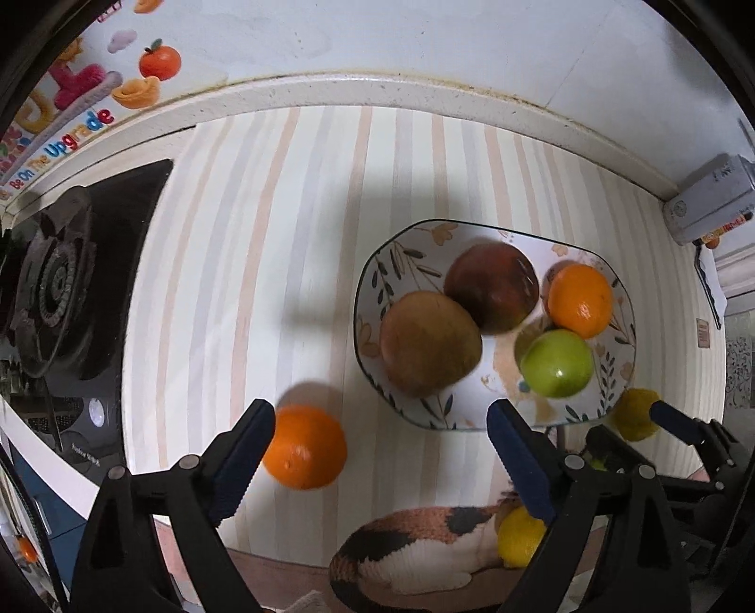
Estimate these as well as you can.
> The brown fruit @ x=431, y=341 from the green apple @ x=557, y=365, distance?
10.0 centimeters
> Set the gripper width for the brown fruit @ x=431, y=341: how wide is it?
5.7 centimeters
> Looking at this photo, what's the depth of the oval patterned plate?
22.1 centimeters
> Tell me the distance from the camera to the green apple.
17.3 centimeters
